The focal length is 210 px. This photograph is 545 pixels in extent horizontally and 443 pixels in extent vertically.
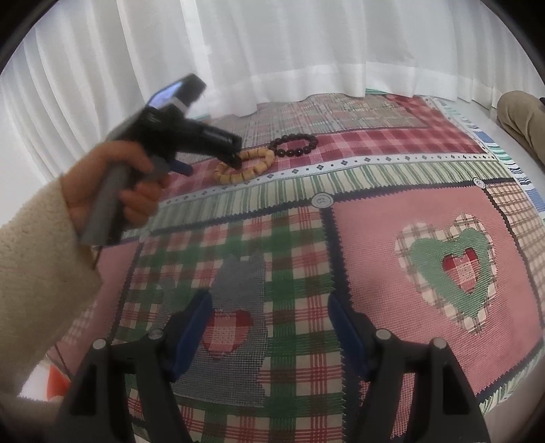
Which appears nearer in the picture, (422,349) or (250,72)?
(422,349)

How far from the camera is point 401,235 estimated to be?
169mm

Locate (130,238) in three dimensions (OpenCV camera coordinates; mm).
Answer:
(-215, 5, 275)

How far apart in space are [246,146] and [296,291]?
0.28m

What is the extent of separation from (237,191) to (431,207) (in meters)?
0.24

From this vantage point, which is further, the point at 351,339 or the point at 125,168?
the point at 125,168

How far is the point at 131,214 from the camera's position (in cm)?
16.4

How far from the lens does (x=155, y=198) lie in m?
0.18

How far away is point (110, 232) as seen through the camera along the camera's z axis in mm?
146

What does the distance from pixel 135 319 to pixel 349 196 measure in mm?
275

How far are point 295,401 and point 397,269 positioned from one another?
0.13m

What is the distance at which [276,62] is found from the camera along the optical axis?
389 millimetres

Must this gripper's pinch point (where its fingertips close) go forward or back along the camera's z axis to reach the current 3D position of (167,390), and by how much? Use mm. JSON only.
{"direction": "back", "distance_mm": 83}

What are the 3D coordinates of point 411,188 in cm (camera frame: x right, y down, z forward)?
(16.7, -5.5, 20.0)

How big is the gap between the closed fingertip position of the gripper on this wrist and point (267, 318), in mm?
42

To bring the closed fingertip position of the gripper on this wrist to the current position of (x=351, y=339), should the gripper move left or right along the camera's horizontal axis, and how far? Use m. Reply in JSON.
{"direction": "right", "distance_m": 0.034}

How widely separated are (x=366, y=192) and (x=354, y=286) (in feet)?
0.37

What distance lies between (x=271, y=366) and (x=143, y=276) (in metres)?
0.19

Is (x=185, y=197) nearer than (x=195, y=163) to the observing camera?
Yes

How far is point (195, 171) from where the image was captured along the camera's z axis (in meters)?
0.34

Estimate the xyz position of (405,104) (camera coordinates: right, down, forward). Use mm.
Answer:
(334, -320, 355)

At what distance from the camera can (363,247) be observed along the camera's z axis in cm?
17.4

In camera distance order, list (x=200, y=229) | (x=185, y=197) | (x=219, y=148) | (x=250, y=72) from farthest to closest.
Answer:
1. (x=250, y=72)
2. (x=185, y=197)
3. (x=200, y=229)
4. (x=219, y=148)

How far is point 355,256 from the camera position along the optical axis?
17.1 cm

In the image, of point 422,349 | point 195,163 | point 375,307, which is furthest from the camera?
point 195,163

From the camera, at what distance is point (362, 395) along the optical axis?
101 millimetres

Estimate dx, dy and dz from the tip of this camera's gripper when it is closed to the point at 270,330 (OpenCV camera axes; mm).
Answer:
(0, 38, 23)
